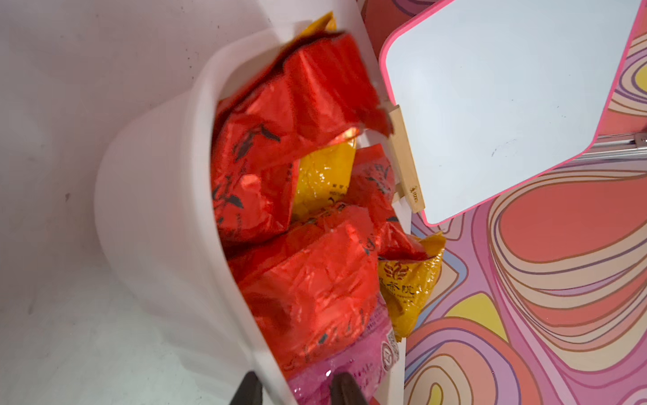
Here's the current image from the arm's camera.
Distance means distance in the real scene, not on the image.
How far apart, point to point, are the point at (406, 308) and the point at (292, 125)? Roughly is fine.
Answer:
~17 cm
Hey, which is nearer the camera, the point at (260, 147) or the point at (615, 157)?
Answer:
The point at (260, 147)
is the point at (396, 288) more distant from the lens than the point at (559, 132)
True or false?
Answer:
False
What's the depth of the point at (341, 73) in this frame? Roughly is fine.
Answer:
~10 cm
What's the distance from my viewpoint to the point at (406, 308)? Roughly is fine.
Answer:
~23 cm
How far is the point at (292, 125) from me, looking through this camera? Roughly is fine.
Answer:
~10 cm
How far apart are the point at (396, 288) and the point at (559, 132) in real space, point to point? Roughly is fine.
Answer:
~42 cm
